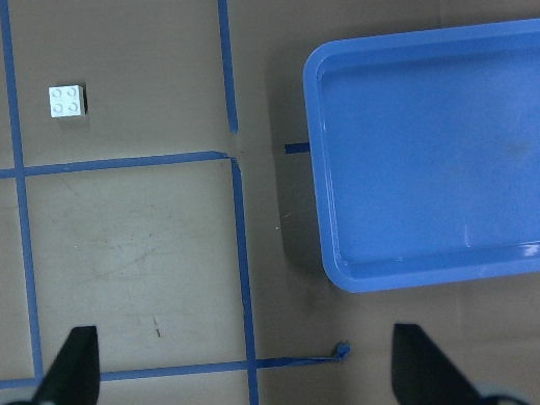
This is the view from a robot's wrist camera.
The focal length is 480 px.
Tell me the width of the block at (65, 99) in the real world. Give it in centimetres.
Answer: 3.7
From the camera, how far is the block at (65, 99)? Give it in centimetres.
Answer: 53.5
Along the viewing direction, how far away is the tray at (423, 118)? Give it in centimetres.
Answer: 53.1
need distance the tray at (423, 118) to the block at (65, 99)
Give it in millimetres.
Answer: 397
